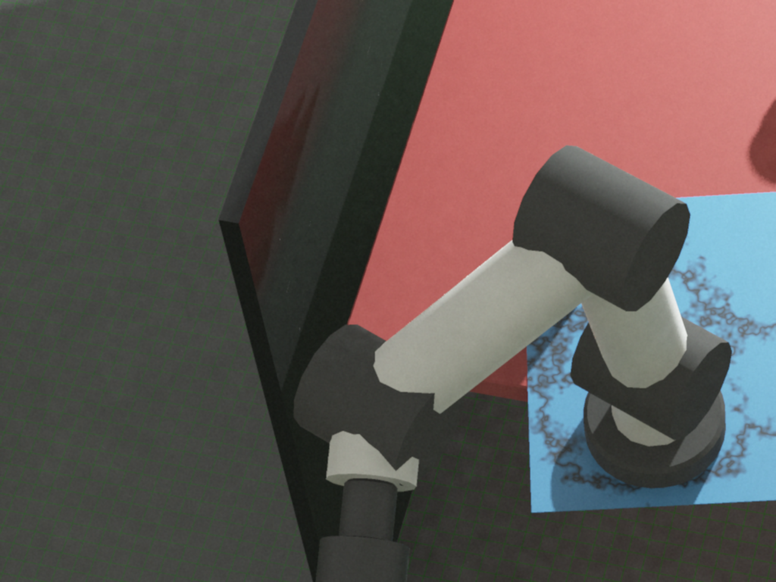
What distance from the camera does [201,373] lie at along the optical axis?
399.9 centimetres

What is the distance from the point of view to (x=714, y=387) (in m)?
2.932

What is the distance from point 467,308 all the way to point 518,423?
1.243 m

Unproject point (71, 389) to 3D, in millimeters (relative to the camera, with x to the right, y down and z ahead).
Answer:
(-402, 125, 4006)

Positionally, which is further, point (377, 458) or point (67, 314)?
point (67, 314)

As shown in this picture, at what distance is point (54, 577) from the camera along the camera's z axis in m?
3.859

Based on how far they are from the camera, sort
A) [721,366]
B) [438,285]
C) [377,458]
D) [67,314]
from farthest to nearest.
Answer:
[67,314] > [438,285] > [721,366] > [377,458]

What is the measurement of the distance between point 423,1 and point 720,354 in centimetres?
75.7

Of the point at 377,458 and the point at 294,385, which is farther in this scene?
the point at 294,385

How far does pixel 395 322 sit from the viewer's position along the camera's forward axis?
3125mm

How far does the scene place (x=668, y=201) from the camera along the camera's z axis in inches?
102.99

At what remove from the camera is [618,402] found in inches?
114.44

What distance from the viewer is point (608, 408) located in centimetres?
300.4

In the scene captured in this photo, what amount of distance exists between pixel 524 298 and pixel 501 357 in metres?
0.067

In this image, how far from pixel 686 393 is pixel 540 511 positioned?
0.683 ft

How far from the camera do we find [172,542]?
386.9 centimetres

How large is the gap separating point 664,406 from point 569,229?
315 mm

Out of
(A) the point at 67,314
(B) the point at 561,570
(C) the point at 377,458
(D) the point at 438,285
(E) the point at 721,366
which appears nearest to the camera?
(C) the point at 377,458

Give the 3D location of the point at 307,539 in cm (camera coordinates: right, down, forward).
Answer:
(-8.8, 27.2, 345.3)

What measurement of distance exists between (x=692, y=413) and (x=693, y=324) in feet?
0.269

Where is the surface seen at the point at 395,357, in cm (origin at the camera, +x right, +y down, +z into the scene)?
(0.7, 5.7, 271.9)

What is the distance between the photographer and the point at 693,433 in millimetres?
2980

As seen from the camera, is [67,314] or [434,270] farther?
[67,314]
